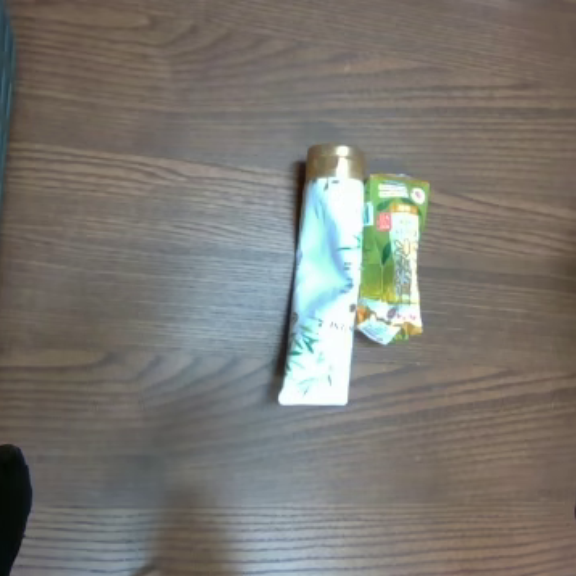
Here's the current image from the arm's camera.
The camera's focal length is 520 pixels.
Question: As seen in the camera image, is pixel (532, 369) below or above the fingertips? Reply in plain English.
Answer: In the camera image, pixel (532, 369) is above the fingertips.

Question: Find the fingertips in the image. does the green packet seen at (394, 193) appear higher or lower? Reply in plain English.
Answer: In the image, the green packet seen at (394, 193) appears higher than the fingertips.

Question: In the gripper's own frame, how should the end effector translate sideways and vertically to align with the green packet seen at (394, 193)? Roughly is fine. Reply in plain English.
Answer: It's 8 centimeters to the right and 5 centimeters down in the gripper's frame.

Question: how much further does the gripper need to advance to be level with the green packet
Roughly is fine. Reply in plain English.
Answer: 35 centimeters.

